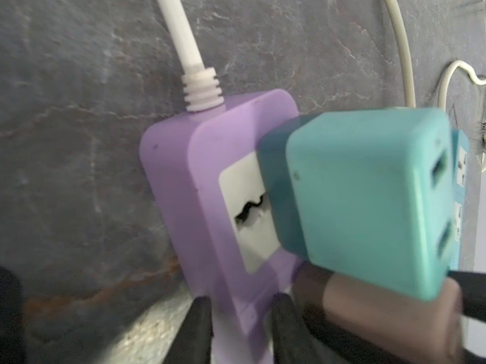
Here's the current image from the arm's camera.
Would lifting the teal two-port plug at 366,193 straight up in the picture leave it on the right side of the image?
yes

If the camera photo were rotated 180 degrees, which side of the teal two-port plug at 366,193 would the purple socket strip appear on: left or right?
right

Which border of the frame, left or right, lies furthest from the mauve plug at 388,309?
left

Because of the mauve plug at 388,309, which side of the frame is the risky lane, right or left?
right

